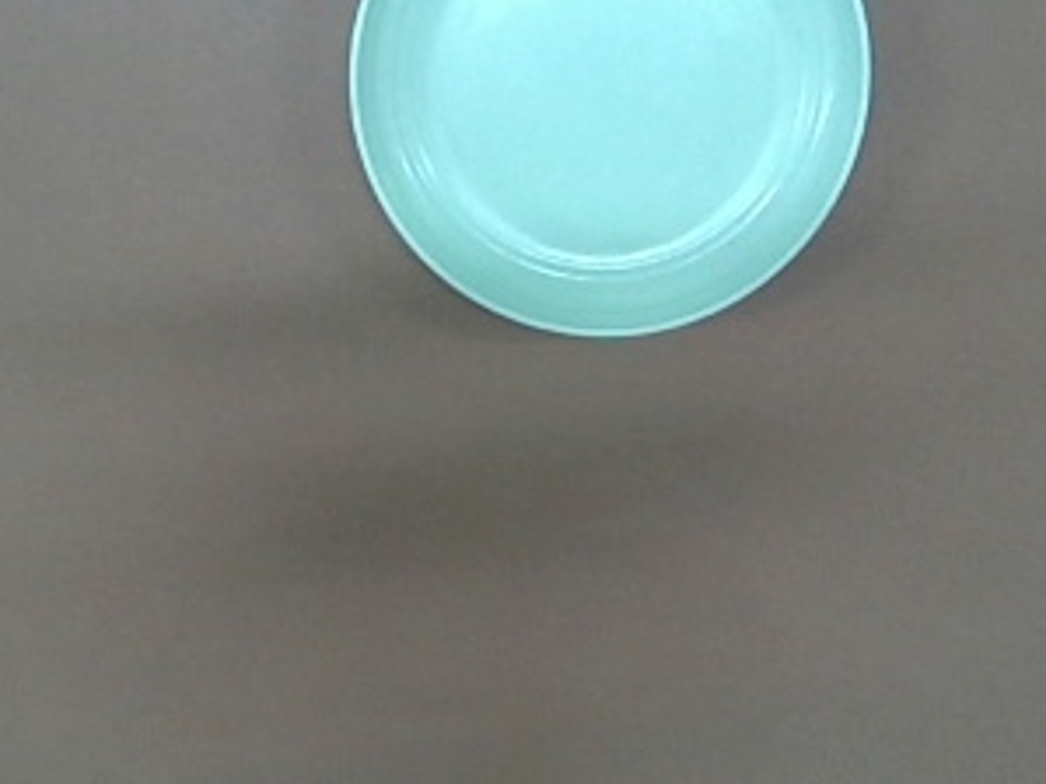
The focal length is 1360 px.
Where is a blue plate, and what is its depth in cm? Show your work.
Location: (610, 54)
Opposite edges: (351, 73), (869, 73)
Apparent size = 869 - 351 = 518 px
Physical size: about 19.7 cm
Depth = focal length * physical size / apparent size = 1360 * 19.7 / 518 = 51.7 cm
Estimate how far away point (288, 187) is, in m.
0.55
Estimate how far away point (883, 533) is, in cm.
58.6
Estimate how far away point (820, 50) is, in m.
0.52
